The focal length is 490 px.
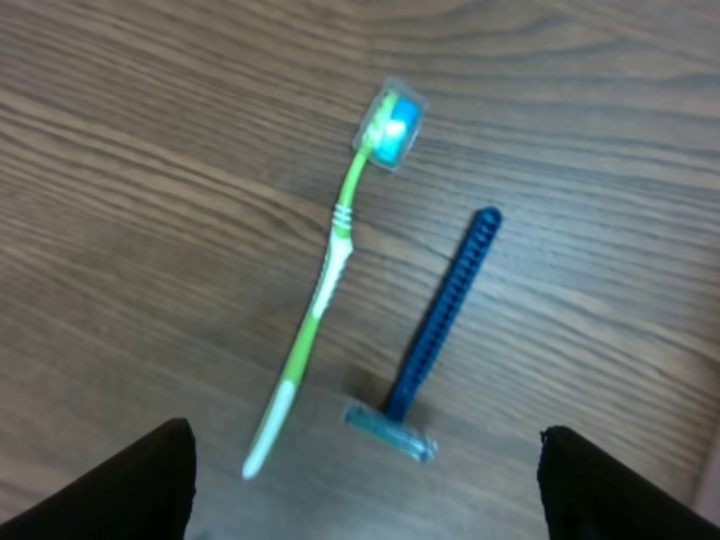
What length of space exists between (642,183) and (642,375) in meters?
0.088

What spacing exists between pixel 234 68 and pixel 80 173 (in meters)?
0.089

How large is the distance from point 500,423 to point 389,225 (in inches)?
4.12

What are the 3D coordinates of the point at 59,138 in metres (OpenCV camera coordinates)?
(-0.144, -0.063, 0.235)

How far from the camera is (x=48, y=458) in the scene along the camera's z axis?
0.767 ft

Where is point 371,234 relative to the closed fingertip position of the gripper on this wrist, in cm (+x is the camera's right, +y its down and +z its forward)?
(0.4, -5.0, 13.1)

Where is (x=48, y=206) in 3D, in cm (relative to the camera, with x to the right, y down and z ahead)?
(-14.9, -3.0, 23.5)

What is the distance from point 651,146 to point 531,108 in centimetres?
5.8

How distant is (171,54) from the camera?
0.233 meters

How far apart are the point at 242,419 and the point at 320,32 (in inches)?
7.30

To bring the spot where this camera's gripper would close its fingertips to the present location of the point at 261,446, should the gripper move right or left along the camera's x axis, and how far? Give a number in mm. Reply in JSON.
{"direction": "left", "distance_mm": 45}

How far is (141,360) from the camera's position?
0.232m

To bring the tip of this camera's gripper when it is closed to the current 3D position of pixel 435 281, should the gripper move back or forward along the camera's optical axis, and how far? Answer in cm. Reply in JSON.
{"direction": "forward", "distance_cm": 12.9}

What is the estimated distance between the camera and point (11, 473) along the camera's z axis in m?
0.235

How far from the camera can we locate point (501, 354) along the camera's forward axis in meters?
0.223

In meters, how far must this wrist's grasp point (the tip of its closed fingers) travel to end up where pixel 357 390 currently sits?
0.133

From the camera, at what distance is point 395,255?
0.740 feet

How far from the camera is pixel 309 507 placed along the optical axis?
8.93 inches

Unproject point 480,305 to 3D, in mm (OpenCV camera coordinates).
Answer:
(56, 16, 223)

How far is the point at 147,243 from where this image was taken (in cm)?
23.2

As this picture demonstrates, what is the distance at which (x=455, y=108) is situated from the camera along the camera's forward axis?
0.225 metres

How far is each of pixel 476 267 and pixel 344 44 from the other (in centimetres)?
12.1
